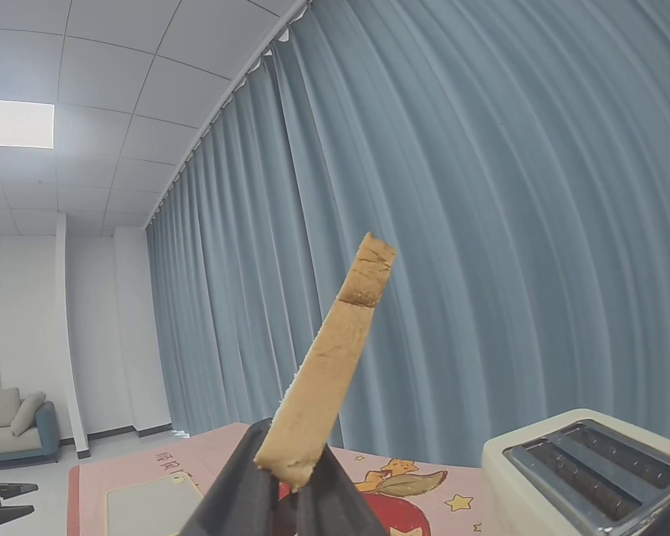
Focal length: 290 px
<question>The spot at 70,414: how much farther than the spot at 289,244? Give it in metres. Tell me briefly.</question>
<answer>Roughly 0.61 meters.</answer>
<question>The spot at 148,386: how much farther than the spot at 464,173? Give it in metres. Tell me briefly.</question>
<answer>Roughly 2.06 meters.</answer>
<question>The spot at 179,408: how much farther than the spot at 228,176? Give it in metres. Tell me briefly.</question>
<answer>Roughly 0.85 meters.</answer>
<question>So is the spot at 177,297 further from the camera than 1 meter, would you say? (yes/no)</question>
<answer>yes</answer>
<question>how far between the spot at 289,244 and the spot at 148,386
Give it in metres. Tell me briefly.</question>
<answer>Around 3.07 meters, point to point.</answer>
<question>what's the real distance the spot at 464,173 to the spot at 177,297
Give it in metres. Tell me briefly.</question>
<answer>They're about 2.74 meters apart.</answer>
